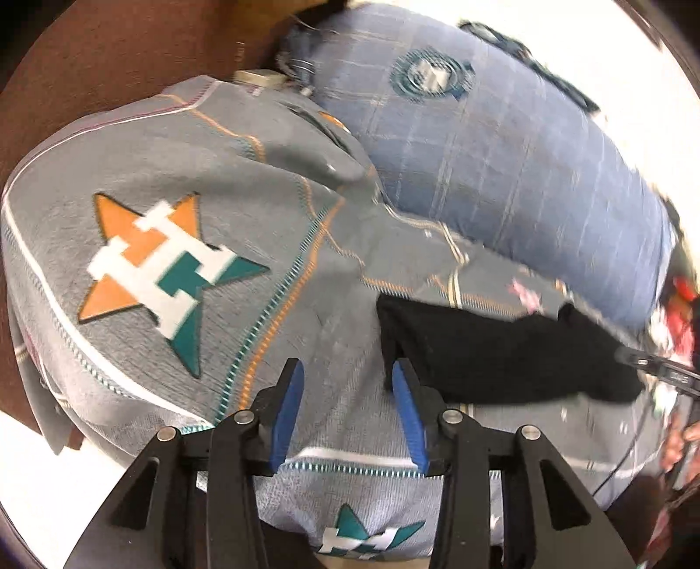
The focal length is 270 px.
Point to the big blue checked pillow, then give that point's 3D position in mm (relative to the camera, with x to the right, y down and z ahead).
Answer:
(503, 176), at (307, -233, 433)

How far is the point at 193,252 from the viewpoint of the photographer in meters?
0.122

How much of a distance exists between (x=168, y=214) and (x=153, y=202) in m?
0.012

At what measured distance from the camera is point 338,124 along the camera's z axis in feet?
1.250

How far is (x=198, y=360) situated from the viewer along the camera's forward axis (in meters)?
0.113

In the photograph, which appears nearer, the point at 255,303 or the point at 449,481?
the point at 449,481

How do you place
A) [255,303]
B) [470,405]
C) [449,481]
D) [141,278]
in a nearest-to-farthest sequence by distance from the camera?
[449,481]
[141,278]
[255,303]
[470,405]

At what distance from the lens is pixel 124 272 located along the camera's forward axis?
0.092 metres

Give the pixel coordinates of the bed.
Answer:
(174, 143)

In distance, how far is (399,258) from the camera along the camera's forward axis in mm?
347

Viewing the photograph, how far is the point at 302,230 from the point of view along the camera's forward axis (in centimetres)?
22.3

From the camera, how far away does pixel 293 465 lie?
13.7 cm

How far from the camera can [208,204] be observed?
14.2 centimetres

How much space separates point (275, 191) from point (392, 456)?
0.217 metres

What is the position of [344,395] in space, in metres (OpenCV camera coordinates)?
(-0.003, 0.074, 0.189)

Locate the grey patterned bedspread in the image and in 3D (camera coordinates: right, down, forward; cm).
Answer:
(306, 285), at (-2.9, -0.6, 18.3)

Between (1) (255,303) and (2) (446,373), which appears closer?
(1) (255,303)

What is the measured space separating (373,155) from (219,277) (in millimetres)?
417

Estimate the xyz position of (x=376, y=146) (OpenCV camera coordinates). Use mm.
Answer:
(51, -268, 439)

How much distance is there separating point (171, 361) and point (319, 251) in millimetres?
154
